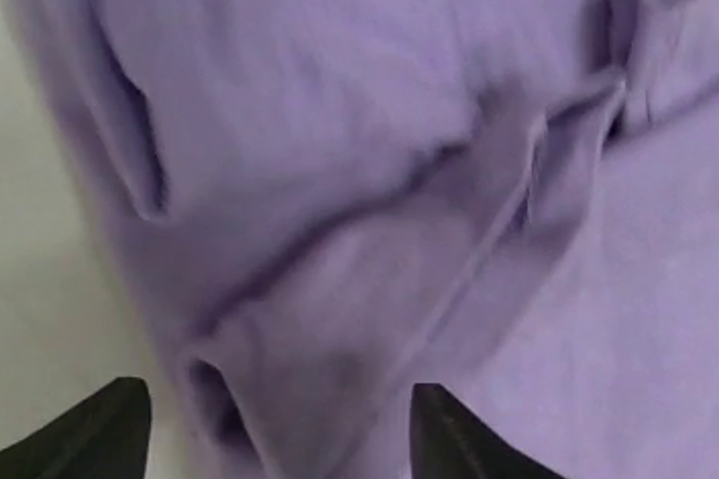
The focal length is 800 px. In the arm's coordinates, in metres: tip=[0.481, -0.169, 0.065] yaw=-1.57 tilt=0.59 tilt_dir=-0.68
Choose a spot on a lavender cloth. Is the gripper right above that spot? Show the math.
Lavender cloth: at (534, 113)
Spot straight below the gripper: (225, 330)
Gap right in the image ~ 0.062 m
Gap up in the image ~ 0.046 m
Image right, in the arm's axes = (cos(yaw), sin(yaw)) = (cos(-1.57), sin(-1.57)) = (0.001, -1.000)
Image up, in the arm's axes = (-sin(yaw), cos(yaw)) = (1.000, 0.001)
Move = gap right * image right + gap up * image up = 0.062 * (0.001, -1.000) + 0.046 * (1.000, 0.001) = (0.046, -0.062) m
New position = tip + move = (0.481, -0.169) + (0.046, -0.062) = (0.527, -0.231) m
Distance to move = sqrt(0.046**2 + (-0.062)**2) = 0.077 m
Lined up (within 0.02 m)? 0.077 >= 0.02, so no
